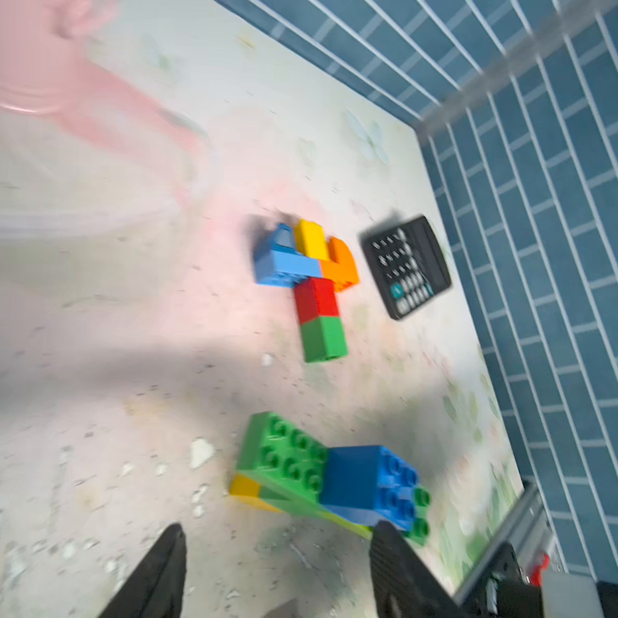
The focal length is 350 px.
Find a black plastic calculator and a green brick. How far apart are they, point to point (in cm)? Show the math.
Black plastic calculator: at (401, 250), depth ≈ 50.2 cm
Green brick: at (322, 333), depth ≈ 33.5 cm
Offset across the image ≈ 17.7 cm
Depth offset = 50.2 - 33.5 = 16.7 cm
Total distance = √(offset across the image² + depth offset²) = √(17.7² + 16.7²) = 24.3 cm
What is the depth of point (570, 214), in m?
0.606
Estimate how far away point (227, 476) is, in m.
0.268
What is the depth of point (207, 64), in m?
0.370
